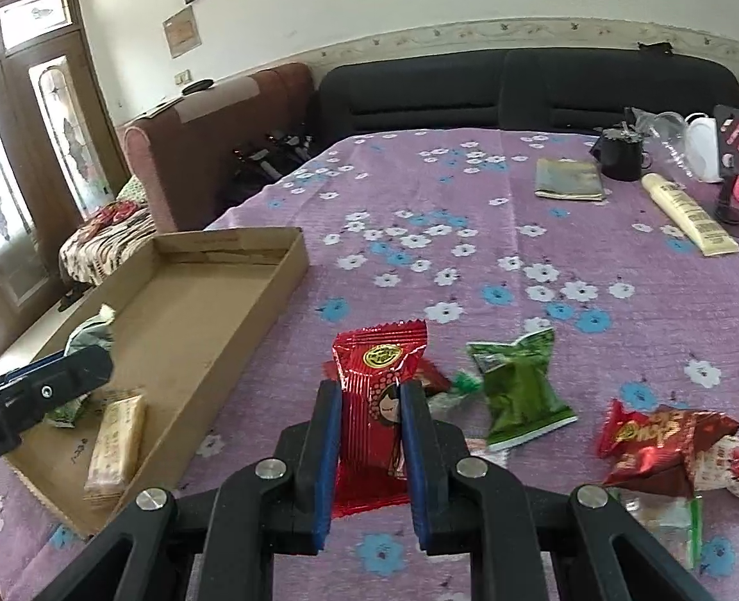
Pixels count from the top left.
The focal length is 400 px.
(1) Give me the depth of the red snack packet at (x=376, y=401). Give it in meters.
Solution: That's 0.120 meters.
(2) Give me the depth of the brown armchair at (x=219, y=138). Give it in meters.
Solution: That's 1.329 meters.
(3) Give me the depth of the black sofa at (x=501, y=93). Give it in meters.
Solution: That's 1.240 meters.
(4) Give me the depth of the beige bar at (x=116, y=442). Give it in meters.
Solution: That's 0.213 meters.
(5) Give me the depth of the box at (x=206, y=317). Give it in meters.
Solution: That's 0.329 meters.
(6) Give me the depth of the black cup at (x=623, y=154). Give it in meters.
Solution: That's 0.384 meters.
